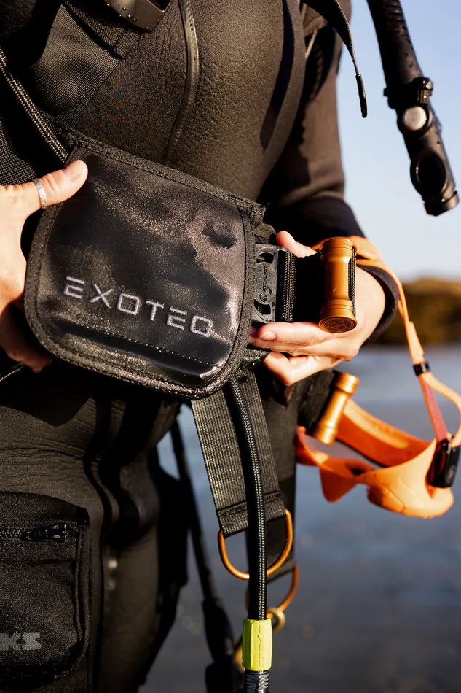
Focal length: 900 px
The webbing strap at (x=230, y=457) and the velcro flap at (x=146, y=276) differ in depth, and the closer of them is the velcro flap.
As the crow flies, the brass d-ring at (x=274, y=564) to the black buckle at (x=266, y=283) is 0.26 m.
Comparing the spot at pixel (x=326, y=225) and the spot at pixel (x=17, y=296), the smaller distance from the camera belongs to the spot at pixel (x=17, y=296).
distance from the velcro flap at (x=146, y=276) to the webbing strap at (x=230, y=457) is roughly 0.19 m
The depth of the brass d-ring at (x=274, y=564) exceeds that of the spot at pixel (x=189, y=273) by 0.13 m.
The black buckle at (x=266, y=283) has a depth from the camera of 0.71 m.
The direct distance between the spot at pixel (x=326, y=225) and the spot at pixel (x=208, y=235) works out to 0.19 m.
